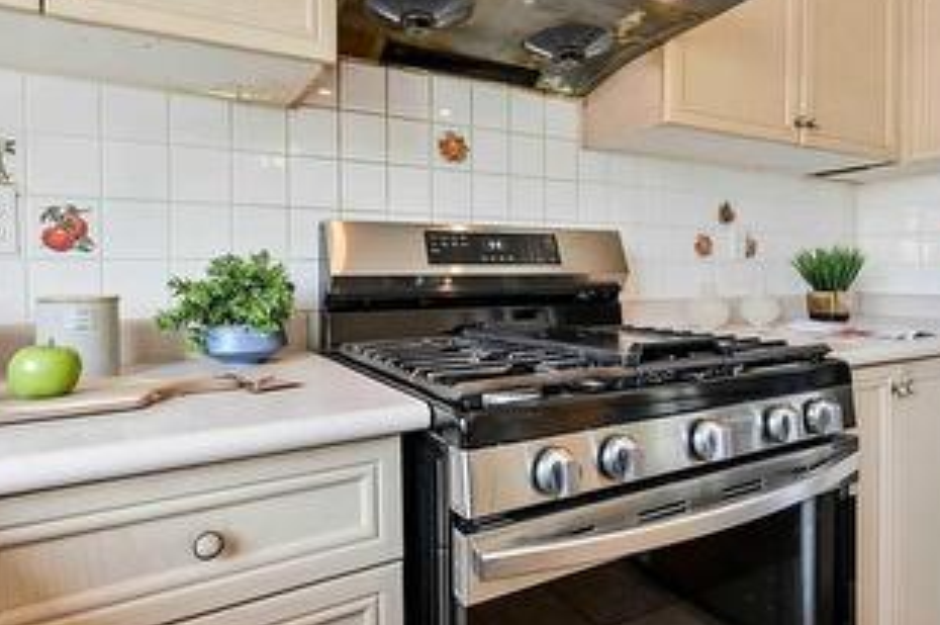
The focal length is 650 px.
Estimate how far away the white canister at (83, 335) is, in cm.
103.6
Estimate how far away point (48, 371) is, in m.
0.863
